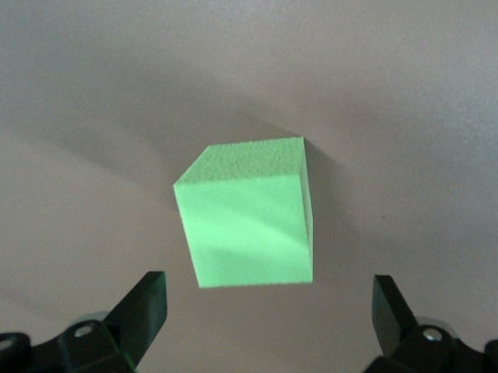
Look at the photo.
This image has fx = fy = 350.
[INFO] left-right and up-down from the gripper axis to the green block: Left by 1cm; up by 4cm
